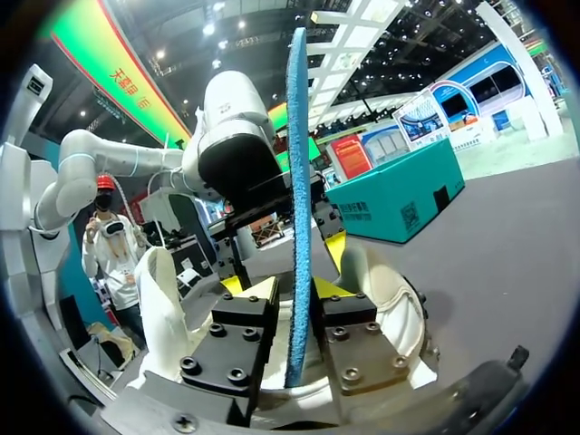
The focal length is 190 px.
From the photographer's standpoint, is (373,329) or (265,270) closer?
(373,329)

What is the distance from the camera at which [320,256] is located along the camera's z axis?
0.481m

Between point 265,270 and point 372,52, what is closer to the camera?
point 265,270

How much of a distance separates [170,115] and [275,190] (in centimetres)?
695.3

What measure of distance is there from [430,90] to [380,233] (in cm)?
697.7

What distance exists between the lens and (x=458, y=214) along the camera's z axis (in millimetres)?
275

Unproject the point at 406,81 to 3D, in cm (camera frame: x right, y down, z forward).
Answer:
(514.7, -584.9, 624.5)

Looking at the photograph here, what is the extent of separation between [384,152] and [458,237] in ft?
25.718

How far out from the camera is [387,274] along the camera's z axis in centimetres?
9.5

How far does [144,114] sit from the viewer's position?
13.733ft

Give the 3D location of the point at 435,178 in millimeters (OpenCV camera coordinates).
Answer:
(307, -64, 333)

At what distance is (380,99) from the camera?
7181 mm

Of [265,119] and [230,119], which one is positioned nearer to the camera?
[230,119]

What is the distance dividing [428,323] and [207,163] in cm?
24.9

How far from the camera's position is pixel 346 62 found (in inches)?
211.11

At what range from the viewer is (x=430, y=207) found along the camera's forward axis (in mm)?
325

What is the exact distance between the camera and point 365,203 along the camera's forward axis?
0.387 metres

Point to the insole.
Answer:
[296,181]
